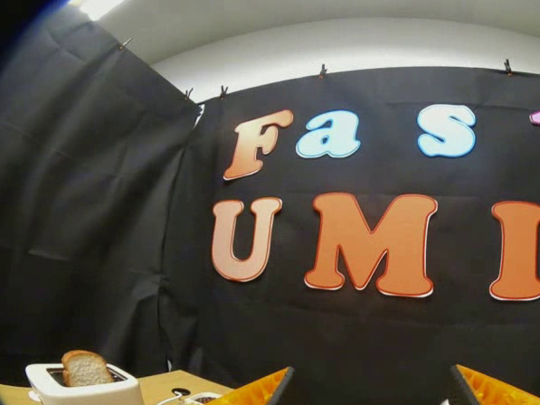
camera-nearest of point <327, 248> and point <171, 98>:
point <327, 248>
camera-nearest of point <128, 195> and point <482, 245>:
point <482, 245>
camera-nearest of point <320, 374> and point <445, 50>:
point <320, 374>
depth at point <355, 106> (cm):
106.0
